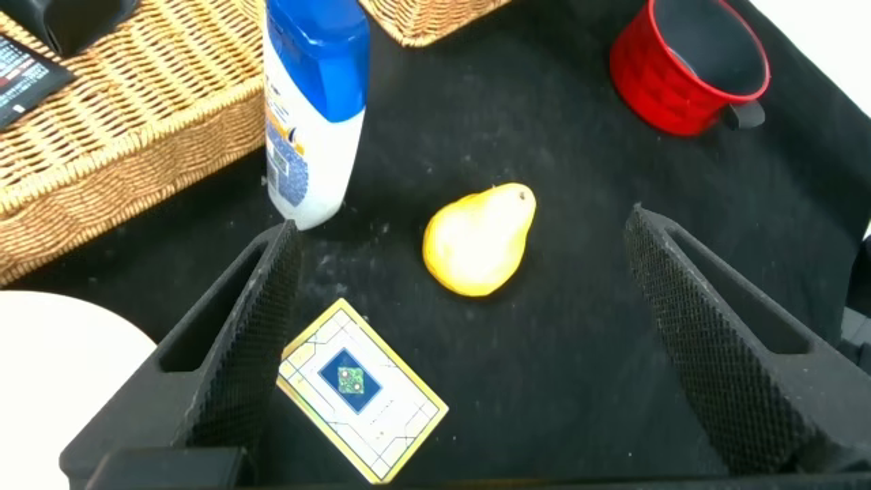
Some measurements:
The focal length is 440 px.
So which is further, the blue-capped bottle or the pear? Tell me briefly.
The pear is deeper.

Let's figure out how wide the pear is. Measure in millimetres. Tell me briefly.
The pear: about 64 mm.

